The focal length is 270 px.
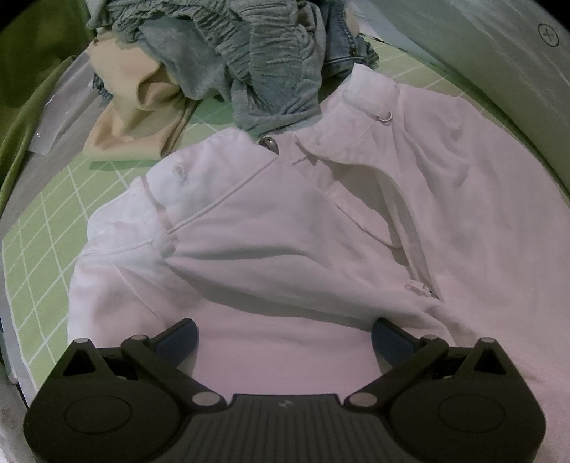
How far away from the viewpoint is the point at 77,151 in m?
0.23

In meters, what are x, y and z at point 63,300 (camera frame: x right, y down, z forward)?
(-0.182, 0.035, 0.162)

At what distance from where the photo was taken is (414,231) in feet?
0.54

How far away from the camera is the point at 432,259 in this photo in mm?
160

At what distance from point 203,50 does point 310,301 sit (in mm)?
224

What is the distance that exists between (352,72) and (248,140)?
156mm

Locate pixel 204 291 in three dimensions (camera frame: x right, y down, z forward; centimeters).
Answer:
(-4.6, 1.9, 14.6)

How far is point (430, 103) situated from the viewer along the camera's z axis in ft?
0.66

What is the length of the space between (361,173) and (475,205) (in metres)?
0.10

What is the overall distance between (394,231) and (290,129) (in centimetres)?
11.9

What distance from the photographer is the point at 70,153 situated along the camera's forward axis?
231 mm

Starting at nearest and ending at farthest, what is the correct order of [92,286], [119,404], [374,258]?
1. [119,404]
2. [92,286]
3. [374,258]

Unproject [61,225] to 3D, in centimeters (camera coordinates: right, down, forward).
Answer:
(-21.7, -3.1, 18.9)

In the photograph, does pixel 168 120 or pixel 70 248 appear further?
pixel 168 120

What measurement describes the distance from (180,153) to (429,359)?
15.0 cm

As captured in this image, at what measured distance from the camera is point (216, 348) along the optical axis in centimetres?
14.6

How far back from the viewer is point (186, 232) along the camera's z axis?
130mm

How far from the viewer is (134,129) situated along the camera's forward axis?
0.22 meters

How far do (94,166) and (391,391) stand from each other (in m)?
0.30

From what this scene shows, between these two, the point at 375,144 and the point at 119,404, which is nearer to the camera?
the point at 119,404

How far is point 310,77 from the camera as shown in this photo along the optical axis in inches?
7.16

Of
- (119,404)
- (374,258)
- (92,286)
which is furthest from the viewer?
(374,258)

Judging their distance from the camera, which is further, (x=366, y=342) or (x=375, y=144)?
(x=375, y=144)
